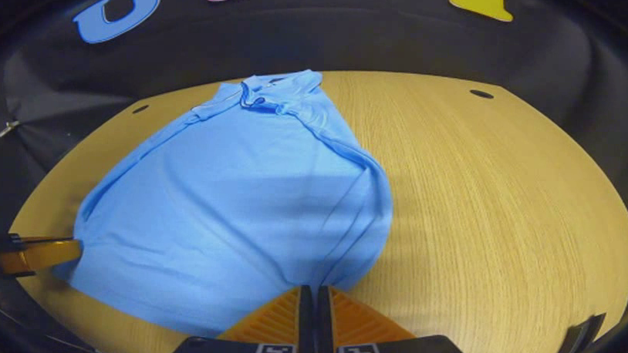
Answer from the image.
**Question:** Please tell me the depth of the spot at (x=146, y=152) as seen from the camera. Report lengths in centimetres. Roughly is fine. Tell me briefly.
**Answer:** The depth of the spot at (x=146, y=152) is 33 centimetres.

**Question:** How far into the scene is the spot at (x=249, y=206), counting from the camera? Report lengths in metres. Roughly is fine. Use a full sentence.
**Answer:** The spot at (x=249, y=206) has a depth from the camera of 0.22 metres.

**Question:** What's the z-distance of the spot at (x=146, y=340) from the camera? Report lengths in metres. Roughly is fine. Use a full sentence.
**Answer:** The z-distance from the camera to the spot at (x=146, y=340) is 0.11 metres.

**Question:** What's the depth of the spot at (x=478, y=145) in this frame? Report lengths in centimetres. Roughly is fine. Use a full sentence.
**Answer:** The spot at (x=478, y=145) has a depth from the camera of 28 centimetres.

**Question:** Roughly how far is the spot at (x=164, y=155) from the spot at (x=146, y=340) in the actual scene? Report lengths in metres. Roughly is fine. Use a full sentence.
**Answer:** The segment joining the spot at (x=164, y=155) and the spot at (x=146, y=340) has a length of 0.29 metres.

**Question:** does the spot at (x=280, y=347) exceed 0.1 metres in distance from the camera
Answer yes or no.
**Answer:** no

